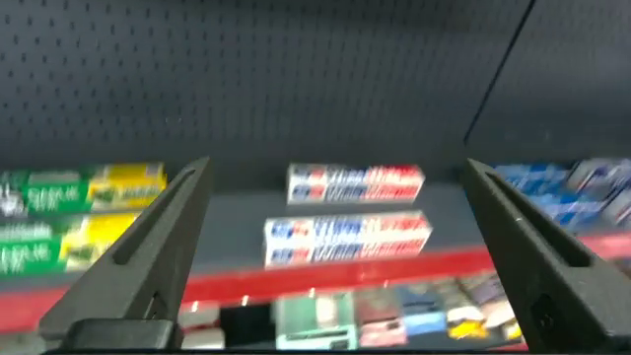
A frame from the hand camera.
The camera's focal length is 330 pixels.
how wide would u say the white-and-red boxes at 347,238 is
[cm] Around 5.5 cm
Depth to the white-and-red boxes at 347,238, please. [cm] Around 38.6 cm
